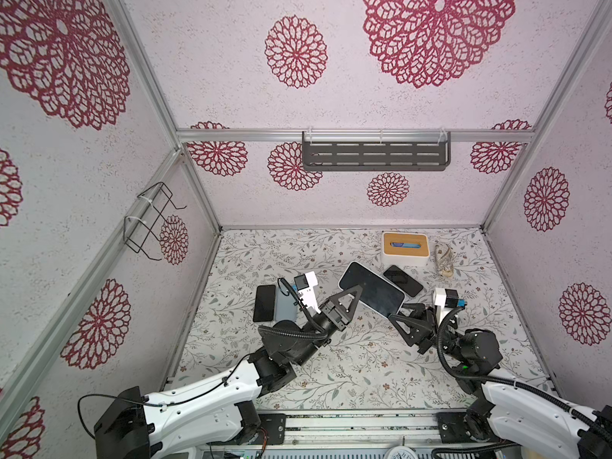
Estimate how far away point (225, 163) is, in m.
1.036
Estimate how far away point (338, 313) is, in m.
0.583
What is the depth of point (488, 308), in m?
0.996
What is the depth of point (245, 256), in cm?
114.3
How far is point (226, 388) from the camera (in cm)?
50.0
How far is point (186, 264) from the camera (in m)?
1.037
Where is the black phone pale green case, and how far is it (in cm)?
(264, 310), 97.6 cm
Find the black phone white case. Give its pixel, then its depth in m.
(378, 291), 0.639 m
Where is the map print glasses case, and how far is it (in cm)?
(444, 257), 109.5 cm
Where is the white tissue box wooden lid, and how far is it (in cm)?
(412, 249), 108.3 cm
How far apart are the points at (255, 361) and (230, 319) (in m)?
0.458
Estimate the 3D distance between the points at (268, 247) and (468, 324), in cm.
79.9
